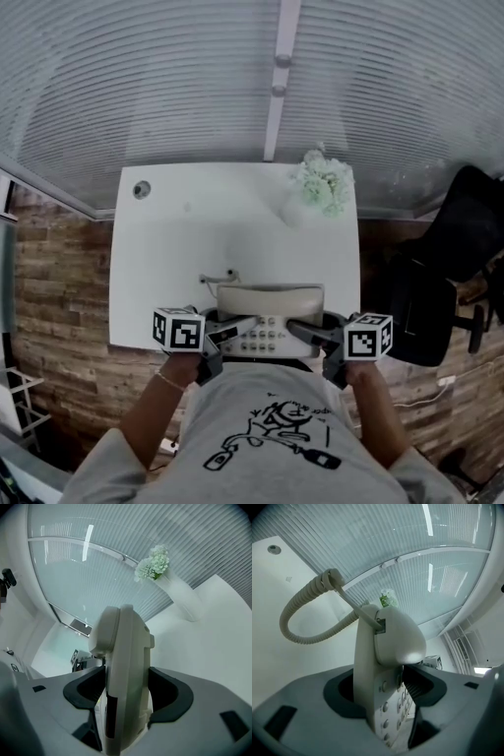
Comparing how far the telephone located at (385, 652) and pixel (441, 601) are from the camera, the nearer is the telephone located at (385, 652).
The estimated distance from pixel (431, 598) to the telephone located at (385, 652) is 92.4 cm.
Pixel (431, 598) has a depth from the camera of 66.6 cm.
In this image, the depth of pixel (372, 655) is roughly 5.5 cm.
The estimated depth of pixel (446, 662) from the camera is 235.8 cm.
